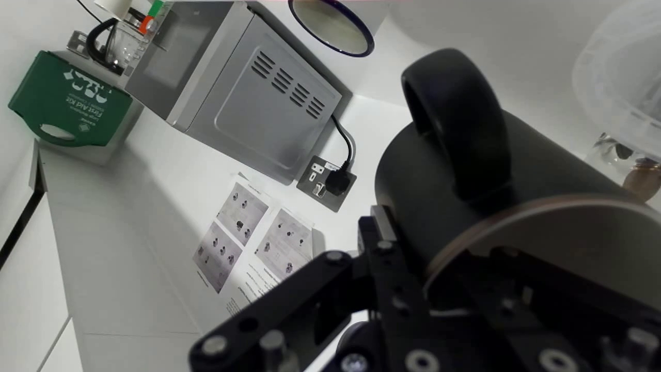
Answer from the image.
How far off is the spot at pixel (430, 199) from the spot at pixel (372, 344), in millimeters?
63 mm
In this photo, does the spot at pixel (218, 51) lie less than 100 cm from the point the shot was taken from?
yep
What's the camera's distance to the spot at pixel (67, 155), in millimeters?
1228 mm
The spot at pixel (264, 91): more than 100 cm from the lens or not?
nope
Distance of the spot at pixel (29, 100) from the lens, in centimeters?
111 cm
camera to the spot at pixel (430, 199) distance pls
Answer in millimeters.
135 mm
